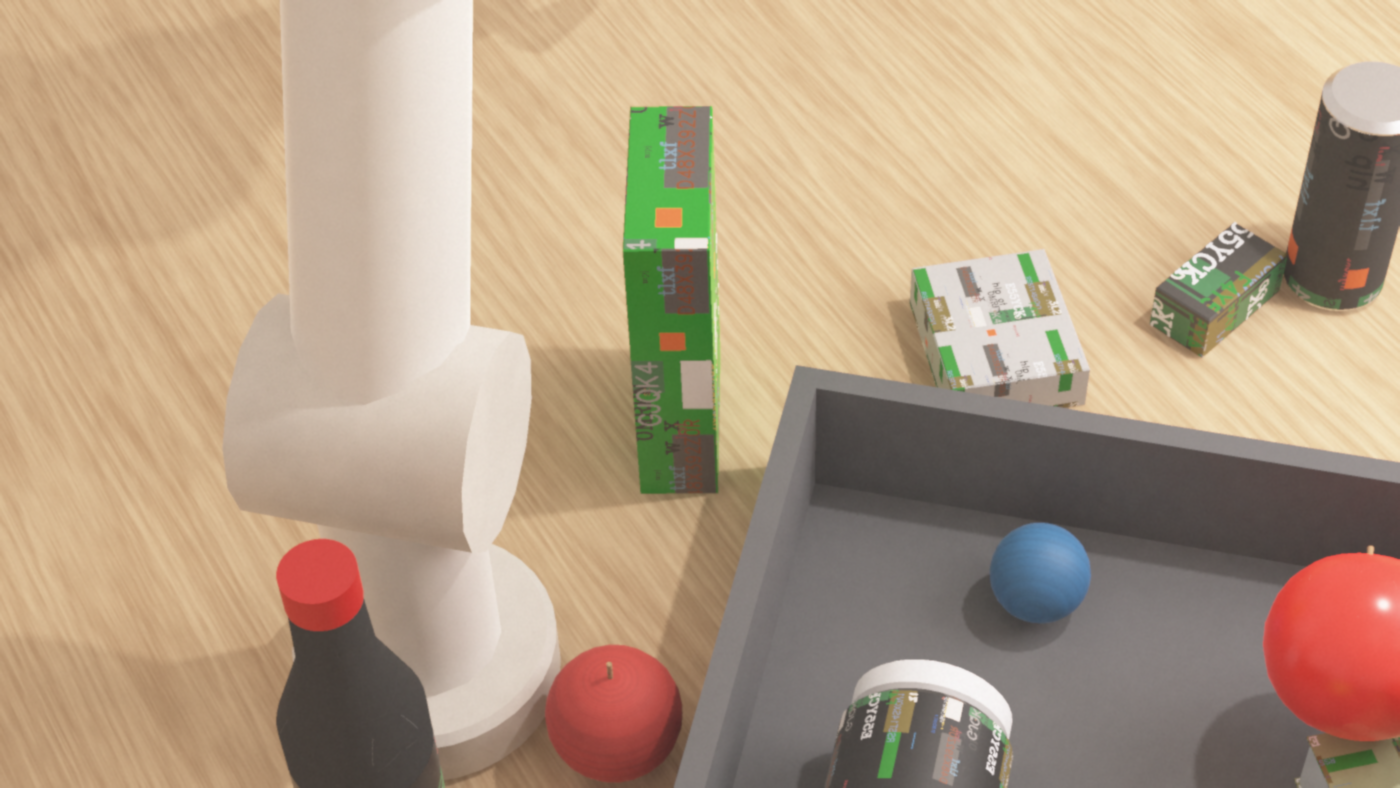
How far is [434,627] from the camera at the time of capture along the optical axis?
1040 millimetres

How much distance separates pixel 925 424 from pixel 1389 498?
0.709 ft

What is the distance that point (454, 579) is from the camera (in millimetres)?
1025

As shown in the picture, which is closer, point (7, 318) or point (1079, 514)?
point (1079, 514)

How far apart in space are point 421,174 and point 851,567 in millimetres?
355

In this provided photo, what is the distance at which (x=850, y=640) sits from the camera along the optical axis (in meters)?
1.129

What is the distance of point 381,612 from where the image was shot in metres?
1.028

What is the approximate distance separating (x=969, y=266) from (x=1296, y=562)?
0.761 ft

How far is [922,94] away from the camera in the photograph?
138.4 cm

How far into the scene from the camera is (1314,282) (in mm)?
1249

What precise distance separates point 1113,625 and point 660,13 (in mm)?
508

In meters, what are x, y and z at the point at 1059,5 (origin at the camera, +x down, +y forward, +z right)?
(-0.233, 1.432, 0.216)

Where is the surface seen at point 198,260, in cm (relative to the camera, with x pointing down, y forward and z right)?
(-7.3, 131.1, -27.5)

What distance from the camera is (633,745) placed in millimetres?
1048

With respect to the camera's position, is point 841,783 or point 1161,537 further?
point 1161,537

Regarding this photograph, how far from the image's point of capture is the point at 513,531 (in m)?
1.181

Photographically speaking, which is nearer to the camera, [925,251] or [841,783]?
[841,783]
